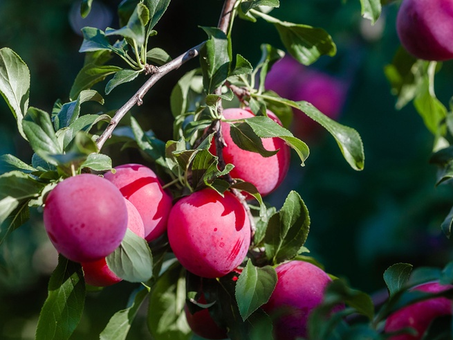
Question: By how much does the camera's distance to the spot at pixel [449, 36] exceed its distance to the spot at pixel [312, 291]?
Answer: About 8.1 cm further away.

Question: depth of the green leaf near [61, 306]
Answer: 42.7 cm or so.

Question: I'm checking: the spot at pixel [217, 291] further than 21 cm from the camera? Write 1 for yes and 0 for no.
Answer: 1

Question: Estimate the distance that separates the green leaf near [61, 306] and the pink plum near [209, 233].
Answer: That's roughly 8.2 cm.

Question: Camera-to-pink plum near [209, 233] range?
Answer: It's 43.7 cm away.

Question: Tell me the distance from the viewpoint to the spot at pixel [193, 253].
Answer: Estimated at 44.0 cm.

